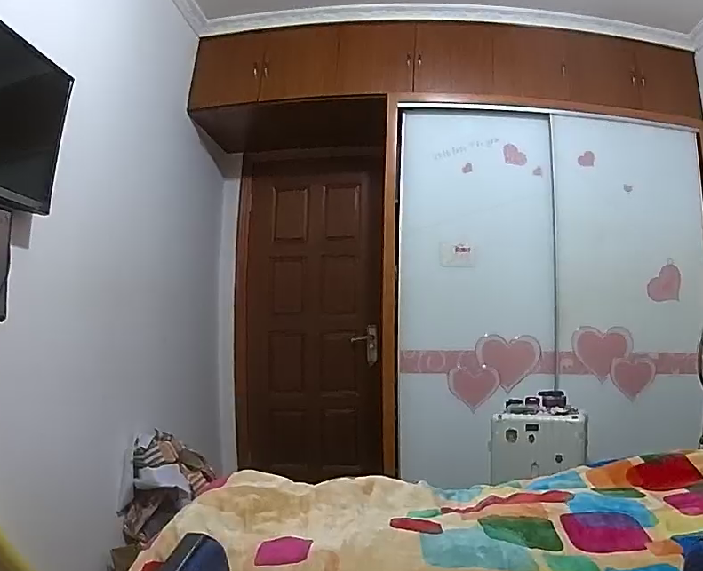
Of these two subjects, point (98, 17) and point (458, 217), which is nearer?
point (98, 17)

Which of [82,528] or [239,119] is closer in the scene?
[82,528]

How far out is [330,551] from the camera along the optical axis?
2.483 feet

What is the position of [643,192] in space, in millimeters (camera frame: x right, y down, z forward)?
(1329, -485, 2282)

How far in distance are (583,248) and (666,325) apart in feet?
1.731

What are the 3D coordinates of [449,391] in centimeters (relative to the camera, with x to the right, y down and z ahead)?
(42.2, 45.7, 231.4)

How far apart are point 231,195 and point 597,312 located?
2145 mm

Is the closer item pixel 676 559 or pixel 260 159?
pixel 676 559

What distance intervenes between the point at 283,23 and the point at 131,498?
2288mm

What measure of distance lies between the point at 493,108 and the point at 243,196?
153.1cm

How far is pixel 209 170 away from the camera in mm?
2969

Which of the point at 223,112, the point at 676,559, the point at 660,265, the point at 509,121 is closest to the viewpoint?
the point at 676,559

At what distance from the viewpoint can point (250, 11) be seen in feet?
8.405

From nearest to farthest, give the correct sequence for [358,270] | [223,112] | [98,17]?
[98,17] < [223,112] < [358,270]

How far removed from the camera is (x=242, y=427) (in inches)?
119.53

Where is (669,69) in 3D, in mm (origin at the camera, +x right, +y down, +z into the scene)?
(1545, -1196, 2323)

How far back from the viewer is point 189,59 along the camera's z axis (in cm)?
258.0

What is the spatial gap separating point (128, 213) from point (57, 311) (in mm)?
614

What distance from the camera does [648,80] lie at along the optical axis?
2.331 meters

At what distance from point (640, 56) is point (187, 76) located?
2.264m

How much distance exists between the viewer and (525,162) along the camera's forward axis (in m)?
2.388

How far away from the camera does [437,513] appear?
1.078 metres

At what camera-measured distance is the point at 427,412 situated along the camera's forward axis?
2.317 m
